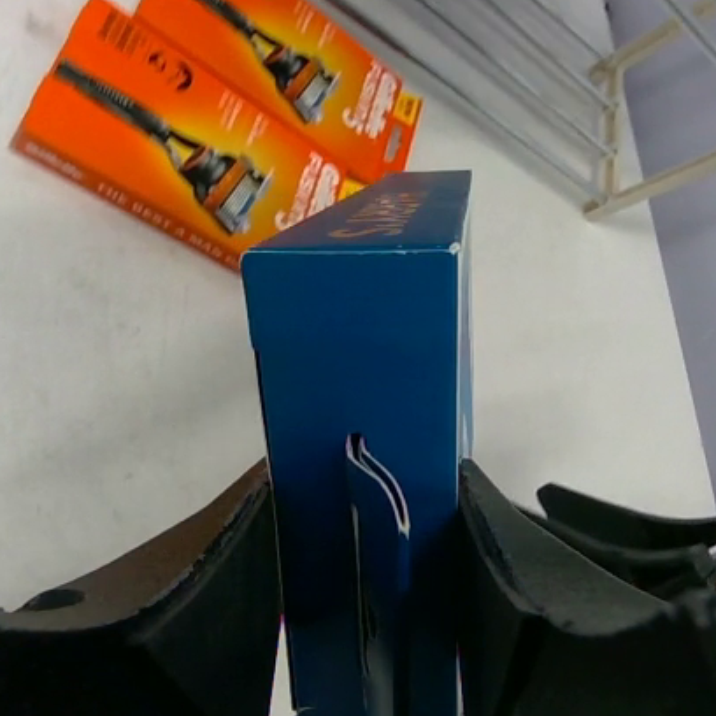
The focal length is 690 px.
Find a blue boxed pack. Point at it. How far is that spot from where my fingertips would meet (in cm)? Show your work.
Where the fingertips would meet: pixel (375, 468), depth ≈ 14.9 cm
Blue boxed pack: pixel (357, 293), depth ≈ 10.5 cm
Ahead = object depth − fingertip depth = 10.5 − 14.9 = -4.4 cm
Right of the fingertips ≈ -0.1 cm
Down from the fingertips ≈ -3.1 cm
Total distance = √(ahead² + right² + down²) = √((-4.4)² + (-0.1)² + (-3.1)²) = 5.4 cm
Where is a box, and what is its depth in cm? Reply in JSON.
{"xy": [251, 28], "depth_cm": 42.9}
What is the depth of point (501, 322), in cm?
57.1
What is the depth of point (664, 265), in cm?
82.9
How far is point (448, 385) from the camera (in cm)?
10.9
